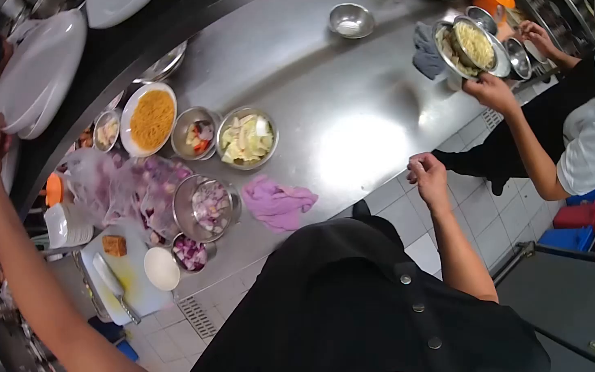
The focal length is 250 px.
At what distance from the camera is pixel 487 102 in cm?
42.6

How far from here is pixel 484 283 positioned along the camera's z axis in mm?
350

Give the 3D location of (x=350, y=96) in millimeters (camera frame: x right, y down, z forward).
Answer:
(164, -275, 725)

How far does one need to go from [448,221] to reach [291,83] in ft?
1.944

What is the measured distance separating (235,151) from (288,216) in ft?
0.770

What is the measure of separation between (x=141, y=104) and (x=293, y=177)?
587mm

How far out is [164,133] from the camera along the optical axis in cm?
71.5

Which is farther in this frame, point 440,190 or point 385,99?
point 385,99

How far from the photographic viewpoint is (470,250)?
399 millimetres

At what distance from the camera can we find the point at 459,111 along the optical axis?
28.51 inches

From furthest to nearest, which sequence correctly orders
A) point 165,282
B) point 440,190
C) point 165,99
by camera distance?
point 165,99 > point 165,282 > point 440,190

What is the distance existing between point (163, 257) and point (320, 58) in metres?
0.781

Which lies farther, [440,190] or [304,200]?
[304,200]

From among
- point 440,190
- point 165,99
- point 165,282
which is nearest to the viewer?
point 440,190

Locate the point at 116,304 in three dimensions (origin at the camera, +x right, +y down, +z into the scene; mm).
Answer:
(-706, 469, 697)

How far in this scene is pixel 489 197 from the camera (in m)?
1.522

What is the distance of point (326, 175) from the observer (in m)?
0.704

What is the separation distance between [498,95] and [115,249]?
1198mm

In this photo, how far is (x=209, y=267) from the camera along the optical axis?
731 mm

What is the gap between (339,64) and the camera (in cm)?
72.5

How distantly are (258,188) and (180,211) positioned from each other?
0.255 metres

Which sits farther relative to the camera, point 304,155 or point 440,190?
point 304,155

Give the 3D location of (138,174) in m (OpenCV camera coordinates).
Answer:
(-0.524, -0.031, 0.701)
